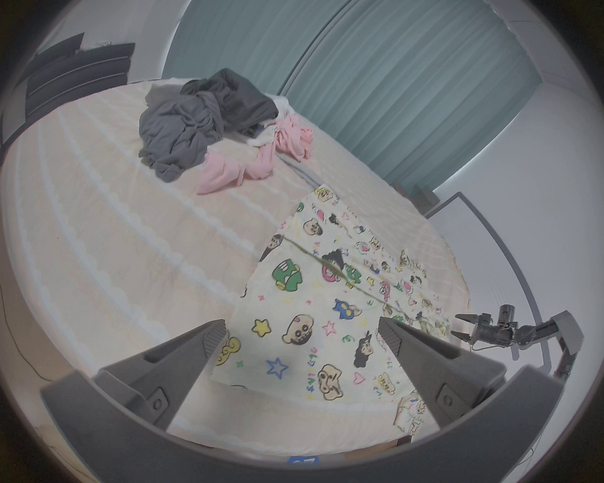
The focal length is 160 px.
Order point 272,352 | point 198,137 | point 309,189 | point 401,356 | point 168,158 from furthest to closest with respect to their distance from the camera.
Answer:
point 309,189
point 198,137
point 168,158
point 272,352
point 401,356

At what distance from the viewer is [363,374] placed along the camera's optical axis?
202 millimetres

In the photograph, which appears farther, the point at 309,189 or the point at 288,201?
the point at 309,189

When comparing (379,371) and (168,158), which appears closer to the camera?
(168,158)

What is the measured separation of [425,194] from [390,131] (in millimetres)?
696

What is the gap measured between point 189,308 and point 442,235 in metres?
1.58

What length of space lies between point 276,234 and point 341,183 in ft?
1.41

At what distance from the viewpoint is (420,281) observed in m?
0.50

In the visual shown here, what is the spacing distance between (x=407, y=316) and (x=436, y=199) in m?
1.50

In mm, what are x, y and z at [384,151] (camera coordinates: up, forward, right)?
(825, 1276, 761)

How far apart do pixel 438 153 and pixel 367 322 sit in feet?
5.97

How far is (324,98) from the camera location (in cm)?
108.3

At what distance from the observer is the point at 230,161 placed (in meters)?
0.24

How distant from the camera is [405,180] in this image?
1488 millimetres

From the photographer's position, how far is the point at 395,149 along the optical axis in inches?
48.75

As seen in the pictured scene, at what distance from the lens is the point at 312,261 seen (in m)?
0.26

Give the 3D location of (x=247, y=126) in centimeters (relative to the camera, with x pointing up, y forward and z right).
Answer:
(29.0, 34.6, -13.8)

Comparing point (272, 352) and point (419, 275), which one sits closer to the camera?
point (272, 352)

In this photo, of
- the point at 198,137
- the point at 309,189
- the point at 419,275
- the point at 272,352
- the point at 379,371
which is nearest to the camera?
the point at 272,352

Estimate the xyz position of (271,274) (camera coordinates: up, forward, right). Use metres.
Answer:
(-0.043, 0.213, -0.041)

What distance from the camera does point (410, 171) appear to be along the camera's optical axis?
140.1cm

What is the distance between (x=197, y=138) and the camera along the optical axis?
0.24 meters

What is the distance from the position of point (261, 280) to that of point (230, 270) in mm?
43
